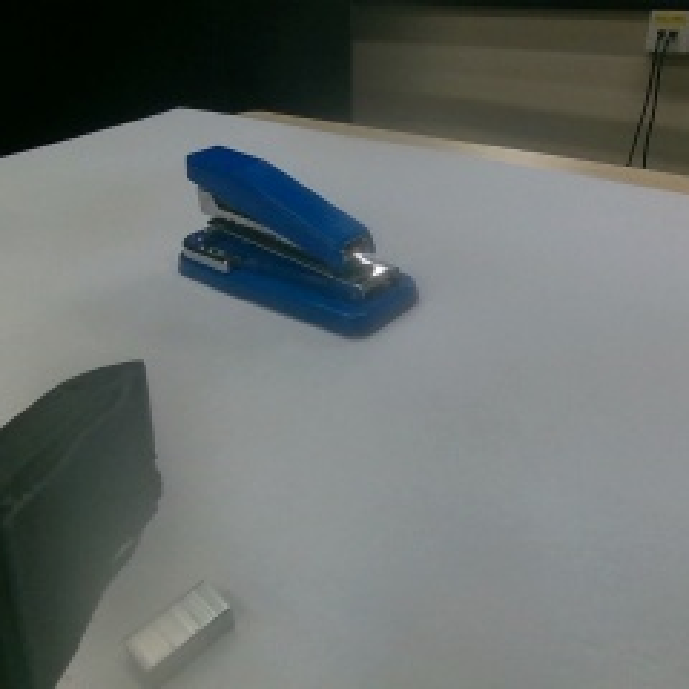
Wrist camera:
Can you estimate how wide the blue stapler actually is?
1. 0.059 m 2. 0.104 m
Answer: 1.
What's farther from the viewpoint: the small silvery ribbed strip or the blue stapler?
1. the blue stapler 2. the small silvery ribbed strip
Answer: 1.
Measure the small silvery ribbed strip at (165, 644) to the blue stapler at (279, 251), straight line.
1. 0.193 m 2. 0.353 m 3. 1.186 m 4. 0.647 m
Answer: 1.
